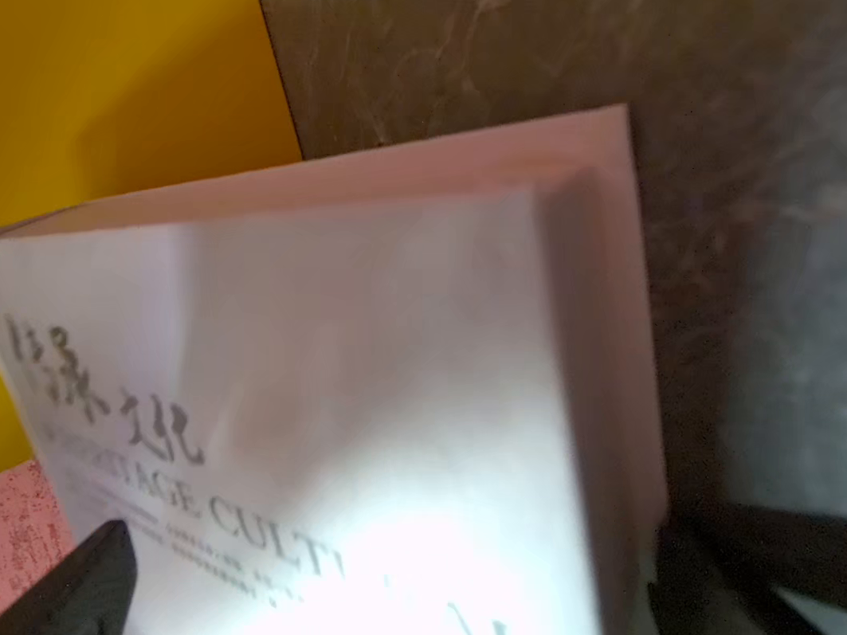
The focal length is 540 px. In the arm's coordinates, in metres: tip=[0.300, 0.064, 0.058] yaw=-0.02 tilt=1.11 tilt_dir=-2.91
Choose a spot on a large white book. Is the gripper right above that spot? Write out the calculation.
Large white book: pixel (202, 316)
Spot straight below the gripper: (382, 556)
Error right in the image ~ -0.036 m
Error up in the image ~ 0.031 m
Image right, in the arm's axes = (cos(yaw), sin(yaw)) = (cos(-0.02), sin(-0.02)) = (1.000, -0.020)
Image up, in the arm's axes = (-sin(yaw), cos(yaw)) = (0.020, 1.000)
Move = error right * image right + error up * image up = -0.036 * (1.000, -0.020) + 0.031 * (0.020, 1.000) = (-0.035, 0.032) m
Target = tip + move = (0.300, 0.064) + (-0.035, 0.032) = (0.265, 0.096) m
Length of the move = sqrt((-0.035)**2 + 0.032**2) = 0.047 m
Lined up (within 0.02 m)? 0.047 >= 0.02, so no
